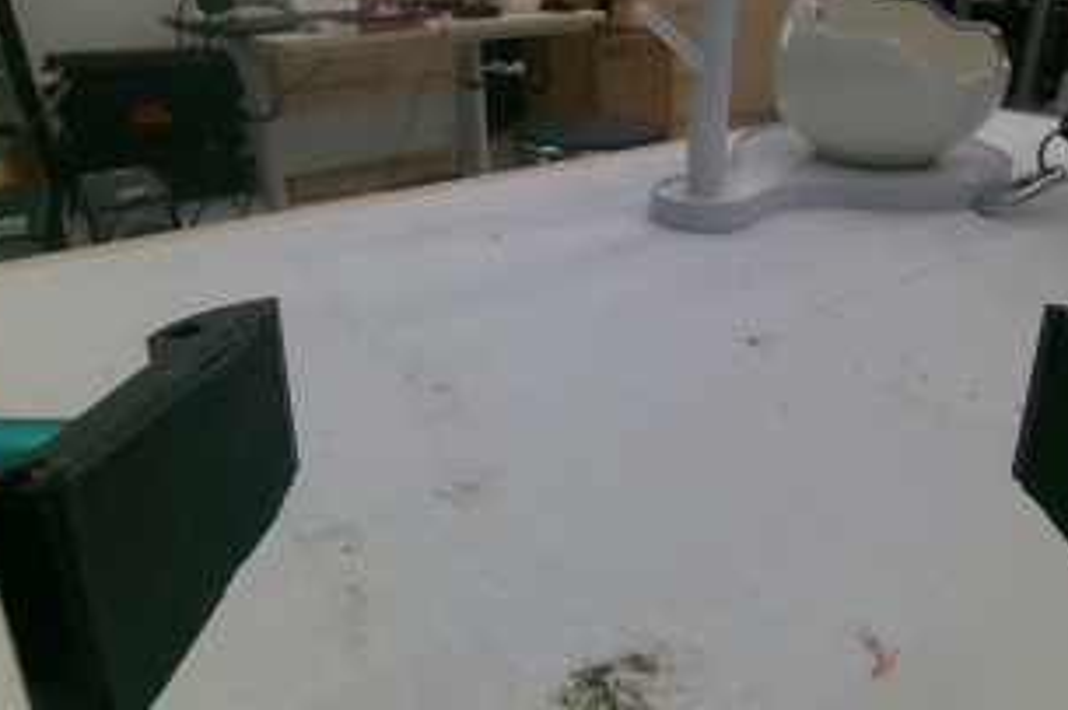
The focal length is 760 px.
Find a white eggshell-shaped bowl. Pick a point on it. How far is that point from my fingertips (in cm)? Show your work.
Where the fingertips would meet: at (647, 332), depth ≈ 11.2 cm
White eggshell-shaped bowl: at (891, 71), depth ≈ 40.3 cm
Ahead = object depth − fingertip depth = 40.3 − 11.2 = 29.1 cm
Right of the fingertips ≈ 15.8 cm
Down from the fingertips ≈ -12.2 cm
Straight-line distance = √(ahead² + right² + down²) = √(29.1² + 15.8² + (-12.2)²) = 35.3 cm
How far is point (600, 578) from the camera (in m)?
0.171
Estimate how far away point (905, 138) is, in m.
0.423
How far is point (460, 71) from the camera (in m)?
1.973
